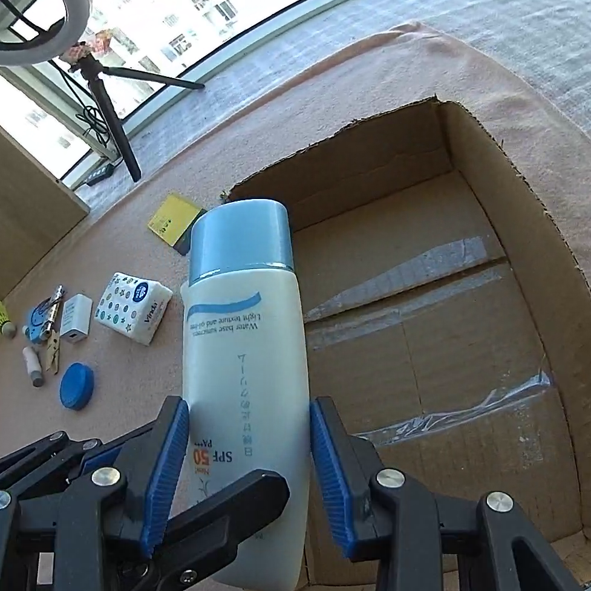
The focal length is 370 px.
how wide the small white case at (132, 303) is in centimetres? Format: JSON -> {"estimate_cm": 5.1}
need distance the box at (458, 342) to the small white case at (132, 303)
I need it in centimetres. Format: JSON -> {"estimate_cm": 25.5}
Which has the larger depth value, the small white case at (132, 303) or the box at (458, 342)? Format: JSON -> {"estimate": "small white case"}
Tell me the distance between the camera and the blue cap at (239, 236). I need it in centimetres. Format: JSON -> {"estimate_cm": 13.0}
The blue cap at (239, 236) less wide than 2.6 centimeters? Format: JSON -> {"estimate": false}
